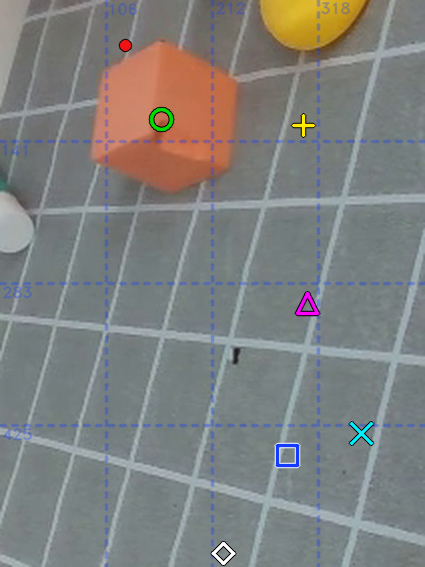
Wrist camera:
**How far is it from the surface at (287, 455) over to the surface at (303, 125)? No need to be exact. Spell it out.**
twelve centimetres

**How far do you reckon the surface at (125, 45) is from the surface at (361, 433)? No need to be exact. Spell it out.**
twenty-five centimetres

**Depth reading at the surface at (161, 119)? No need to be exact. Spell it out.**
forty-four centimetres

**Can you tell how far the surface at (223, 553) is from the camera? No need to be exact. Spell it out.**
forty centimetres

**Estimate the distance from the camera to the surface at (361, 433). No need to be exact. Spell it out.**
thirty-six centimetres

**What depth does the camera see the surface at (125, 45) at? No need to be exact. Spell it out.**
fifty-five centimetres

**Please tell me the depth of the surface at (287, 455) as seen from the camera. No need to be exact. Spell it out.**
thirty-eight centimetres

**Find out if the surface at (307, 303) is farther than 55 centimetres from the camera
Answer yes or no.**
no

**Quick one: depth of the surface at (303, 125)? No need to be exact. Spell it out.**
forty-three centimetres

